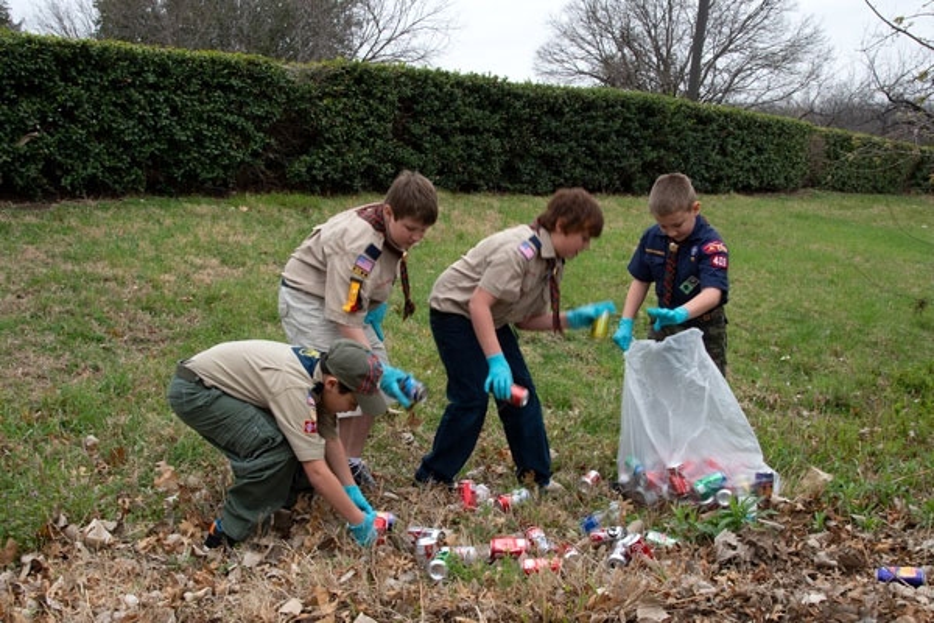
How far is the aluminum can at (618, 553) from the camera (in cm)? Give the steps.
Edges: (617, 540), (617, 566)
True size: about 10.3 cm
Size in pixels = 566 - 540 = 26 px
Focal length: about 780 px
Depth = focal length * true size / size in pixels = 780 * 10.3 / 26 = 309.0 cm
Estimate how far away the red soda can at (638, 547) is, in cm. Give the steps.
Edges: (622, 546), (653, 546)
True size: about 12.4 cm
Size in pixels = 653 - 622 = 31 px
Depth = focal length * true size / size in pixels = 780 * 12.4 / 31 = 312.0 cm
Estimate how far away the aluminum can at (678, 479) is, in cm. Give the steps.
Edges: (679, 465), (679, 496)
True size: about 15.0 cm
Size in pixels = 496 - 465 = 31 px
Depth = focal length * true size / size in pixels = 780 * 15.0 / 31 = 377.4 cm
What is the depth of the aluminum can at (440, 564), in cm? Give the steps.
Edges: (442, 546), (438, 581)
True size: about 13.4 cm
Size in pixels = sqrt((442 - 438)^2 + (581 - 546)^2) = 35 px
Depth = focal length * true size / size in pixels = 780 * 13.4 / 35 = 298.6 cm
